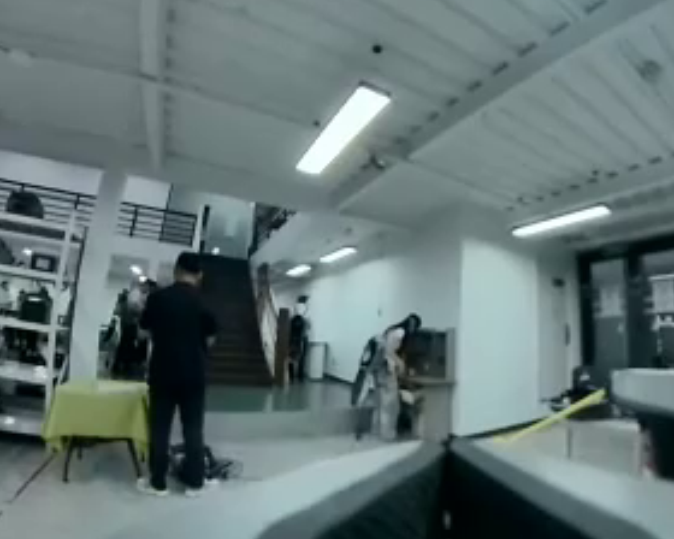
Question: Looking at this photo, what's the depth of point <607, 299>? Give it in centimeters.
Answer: 377.0 centimeters

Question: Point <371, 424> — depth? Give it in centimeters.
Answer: 366.1 centimeters

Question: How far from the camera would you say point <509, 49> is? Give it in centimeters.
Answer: 196.2 centimeters

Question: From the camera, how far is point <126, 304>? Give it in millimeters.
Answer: 3730 millimeters

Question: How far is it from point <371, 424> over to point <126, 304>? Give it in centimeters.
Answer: 283.8 centimeters

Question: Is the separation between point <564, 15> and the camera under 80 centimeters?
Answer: No

